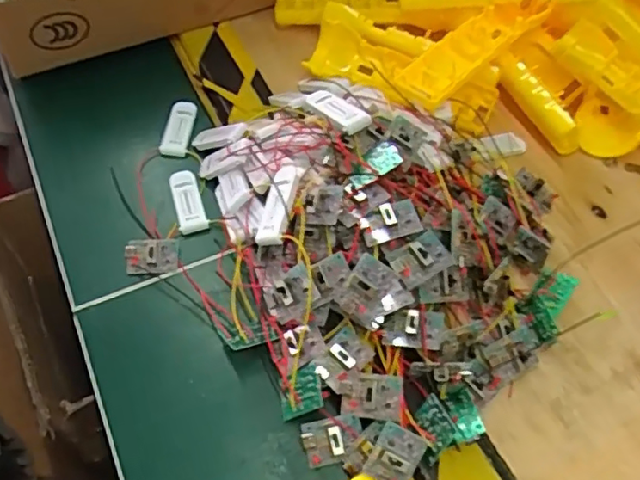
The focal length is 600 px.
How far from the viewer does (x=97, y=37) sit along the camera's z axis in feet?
1.708

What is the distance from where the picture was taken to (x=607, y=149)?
0.476m

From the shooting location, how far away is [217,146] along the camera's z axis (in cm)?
48.1

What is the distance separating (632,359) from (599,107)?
21.8 centimetres

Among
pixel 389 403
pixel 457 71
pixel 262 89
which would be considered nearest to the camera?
pixel 389 403

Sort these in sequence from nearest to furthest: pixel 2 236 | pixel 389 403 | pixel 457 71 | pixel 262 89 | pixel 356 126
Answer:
pixel 389 403 < pixel 356 126 < pixel 457 71 < pixel 262 89 < pixel 2 236

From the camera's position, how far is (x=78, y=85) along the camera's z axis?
528 millimetres

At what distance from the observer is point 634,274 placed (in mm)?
422

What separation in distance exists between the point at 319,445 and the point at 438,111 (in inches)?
10.16

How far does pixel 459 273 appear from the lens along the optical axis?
37.2 cm

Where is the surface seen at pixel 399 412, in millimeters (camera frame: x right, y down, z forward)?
(47, 102, 353)

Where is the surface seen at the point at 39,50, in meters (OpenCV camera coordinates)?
(-0.238, -0.161, 0.506)

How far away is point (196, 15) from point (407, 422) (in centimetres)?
40.0

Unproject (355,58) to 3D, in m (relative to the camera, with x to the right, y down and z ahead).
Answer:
(0.031, -0.156, 0.511)

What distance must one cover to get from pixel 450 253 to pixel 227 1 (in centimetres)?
32.6

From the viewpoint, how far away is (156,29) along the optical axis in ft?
1.772

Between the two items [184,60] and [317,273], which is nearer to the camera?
[317,273]

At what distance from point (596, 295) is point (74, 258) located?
1.213 ft

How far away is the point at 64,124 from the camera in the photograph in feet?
1.652

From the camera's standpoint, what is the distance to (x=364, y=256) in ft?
1.197

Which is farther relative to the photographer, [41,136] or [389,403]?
[41,136]

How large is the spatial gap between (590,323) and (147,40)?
439mm

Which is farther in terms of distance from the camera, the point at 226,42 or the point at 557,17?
the point at 226,42
